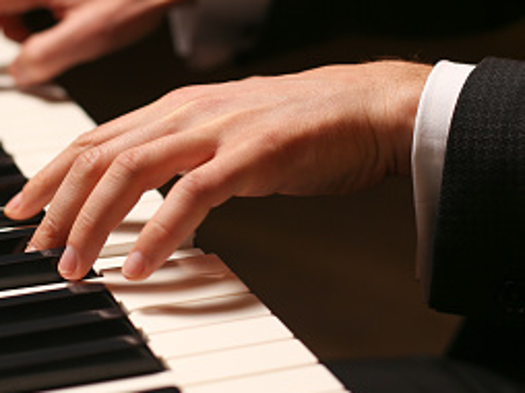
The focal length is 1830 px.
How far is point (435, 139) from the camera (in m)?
0.616
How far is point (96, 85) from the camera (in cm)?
78.2
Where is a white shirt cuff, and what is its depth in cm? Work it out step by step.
Location: (433, 156)
Edges: (424, 296), (443, 63)
Apparent size = √((443 - 424)² + (296 - 63)²) = 234 px
Real size ≈ 7.9 cm
Distance = focal length · real size / apparent size = 1830 · 7.9 / 234 = 61.8 cm
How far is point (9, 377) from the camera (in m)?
0.518
